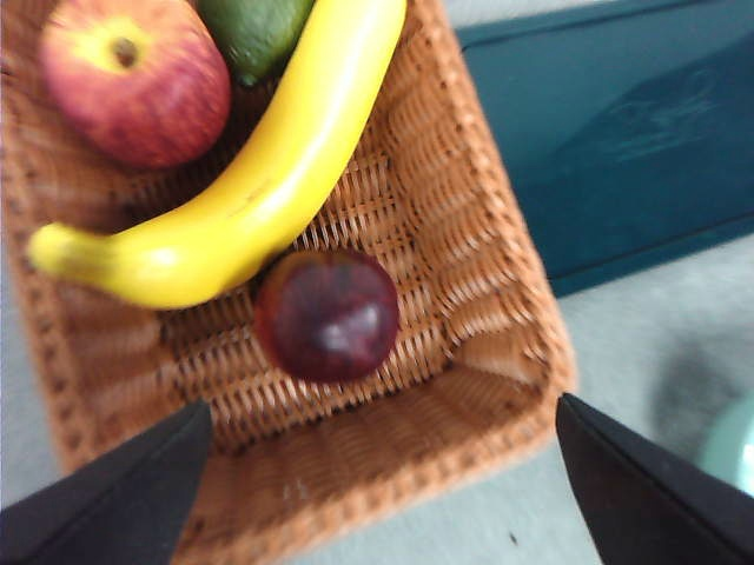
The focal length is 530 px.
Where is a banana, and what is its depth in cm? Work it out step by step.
Pixel: (255, 175)
Opposite edges: (101, 289), (395, 47)
Apparent size = √((395 − 101)² + (289 − 47)²) = 381 px
Real size ≈ 16.1 cm
Distance = focal length × real size ÷ apparent size = 530 × 16.1 ÷ 381 = 22.4 cm
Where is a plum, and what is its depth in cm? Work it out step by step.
Pixel: (326, 314)
Opposite edges: (255, 317), (398, 317)
Apparent size = 398 − 255 = 143 px
Real size ≈ 5.9 cm
Distance = focal length × real size ÷ apparent size = 530 × 5.9 ÷ 143 = 21.9 cm
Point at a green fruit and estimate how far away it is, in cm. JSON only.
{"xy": [255, 30], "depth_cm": 23.5}
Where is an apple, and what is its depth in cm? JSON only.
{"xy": [132, 78], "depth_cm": 20.1}
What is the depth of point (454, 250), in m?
0.254
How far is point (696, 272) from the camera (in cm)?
31.6
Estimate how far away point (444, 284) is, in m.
0.264
